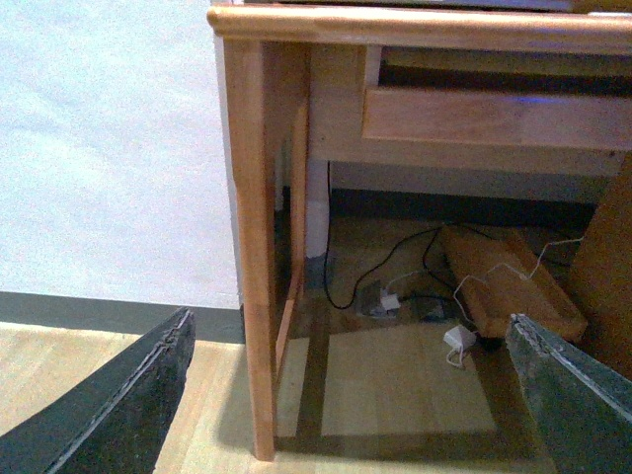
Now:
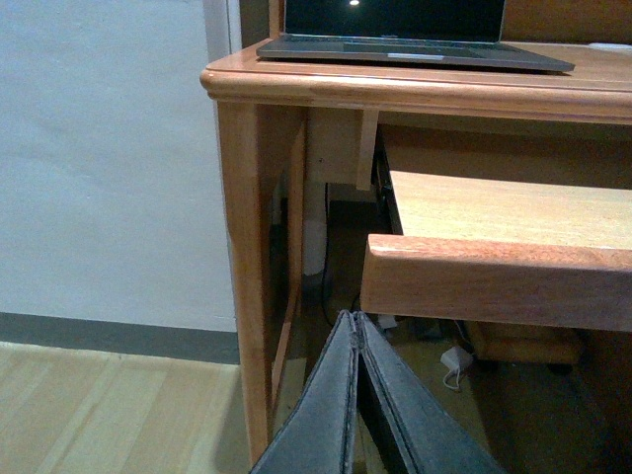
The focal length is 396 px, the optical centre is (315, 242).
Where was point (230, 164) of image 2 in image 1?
[236, 107]
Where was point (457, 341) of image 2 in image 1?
[460, 320]
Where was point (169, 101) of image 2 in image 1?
[173, 70]
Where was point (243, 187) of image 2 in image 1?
[249, 131]
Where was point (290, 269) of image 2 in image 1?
[293, 249]
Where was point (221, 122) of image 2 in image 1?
[228, 62]
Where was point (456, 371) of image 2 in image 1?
[459, 349]
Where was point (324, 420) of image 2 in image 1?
on the gripper
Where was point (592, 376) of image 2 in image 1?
[595, 352]
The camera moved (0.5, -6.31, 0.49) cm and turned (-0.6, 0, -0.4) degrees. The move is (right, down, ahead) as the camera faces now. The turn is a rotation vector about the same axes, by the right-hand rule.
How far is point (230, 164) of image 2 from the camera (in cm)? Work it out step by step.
In image 1: (236, 107)
Lens distortion: small
With the camera's turn undone = (236, 107) rotated by (0.6, 0, 0.4) degrees = (237, 102)
Parallax in y = 102 - 164 = -62 px
Pixels from centre = 102 - 242 = -140 px
Depth = (focal length * move down - pixels from centre * move ahead) / parallax = (396 * (-6.31) - (-140) * 0.49) / (-62) = (-2498.76 - (-68.6)) / (-62) = -2430.16 / (-62) = 39.2 cm
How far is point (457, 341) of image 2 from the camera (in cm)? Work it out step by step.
In image 1: (460, 320)
Lens distortion: small
With the camera's turn undone = (460, 320) rotated by (0.6, 0, 0.4) degrees = (459, 317)
Parallax in y = 317 - 341 = -24 px
Pixels from centre = 317 - 242 = 75 px
Depth = (focal length * move down - pixels from centre * move ahead) / parallax = (396 * (-6.31) - 75 * 0.49) / (-24) = (-2498.76 - 36.75) / (-24) = -2535.51 / (-24) = 105.6 cm
